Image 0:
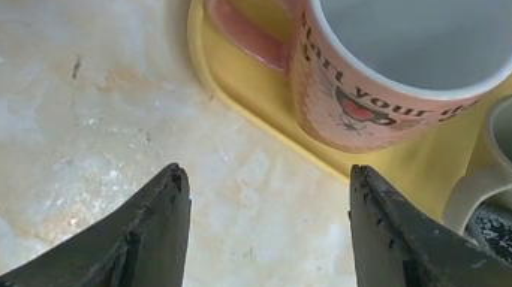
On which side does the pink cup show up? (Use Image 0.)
right
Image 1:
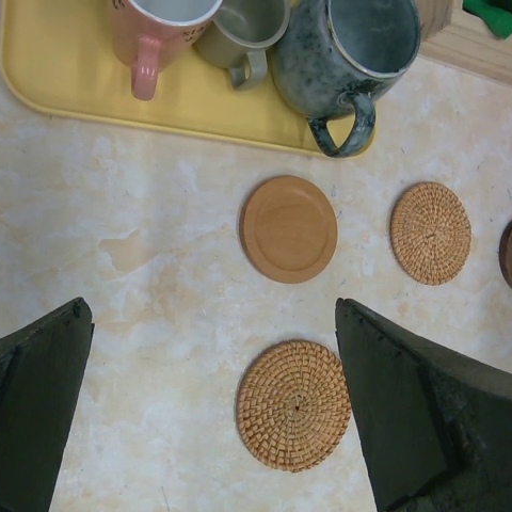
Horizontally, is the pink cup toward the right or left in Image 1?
left
